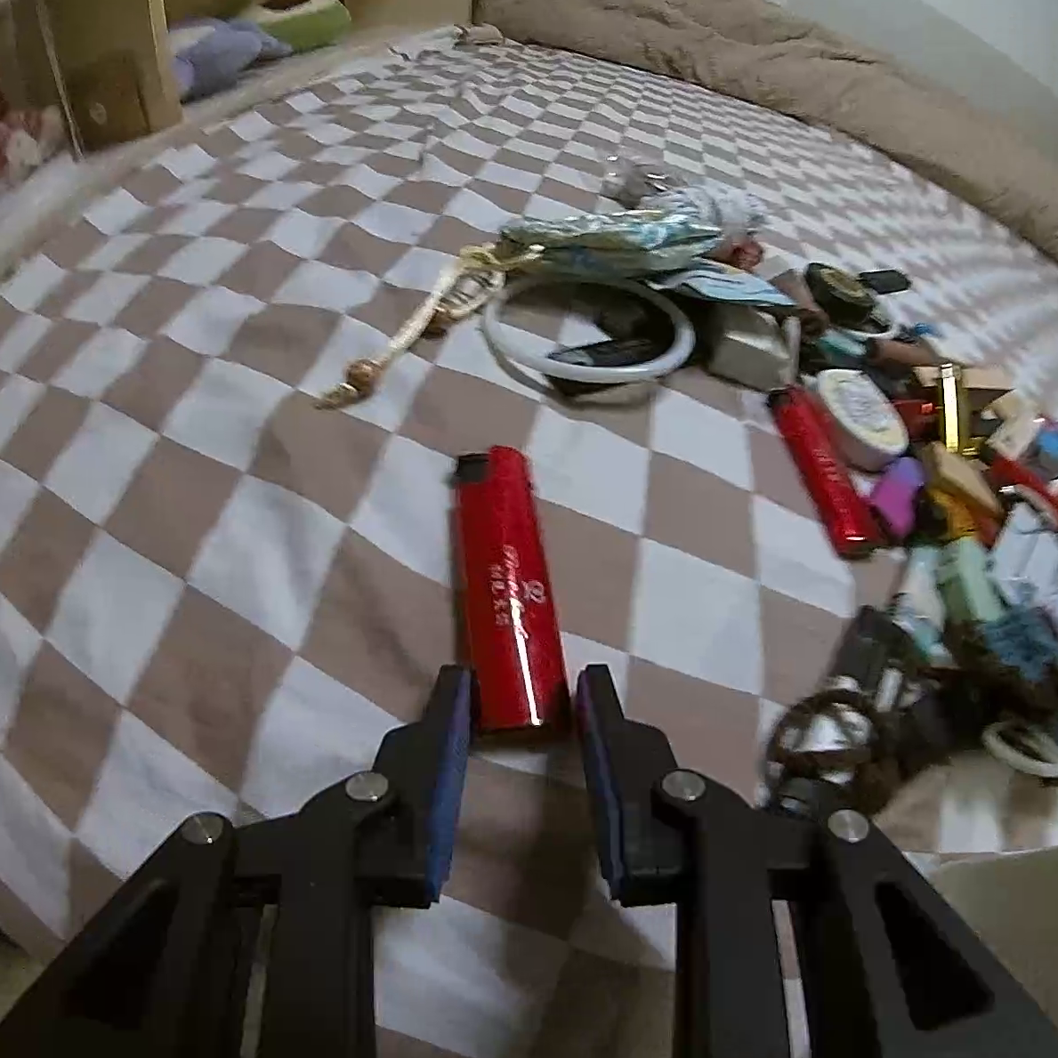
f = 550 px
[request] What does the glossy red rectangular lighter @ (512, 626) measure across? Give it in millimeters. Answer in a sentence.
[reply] The span of the glossy red rectangular lighter @ (512, 626) from edge to edge is 20mm.
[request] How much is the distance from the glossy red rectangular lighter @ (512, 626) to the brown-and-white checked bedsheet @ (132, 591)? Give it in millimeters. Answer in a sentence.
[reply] As the crow flies, the glossy red rectangular lighter @ (512, 626) to the brown-and-white checked bedsheet @ (132, 591) is 104mm.
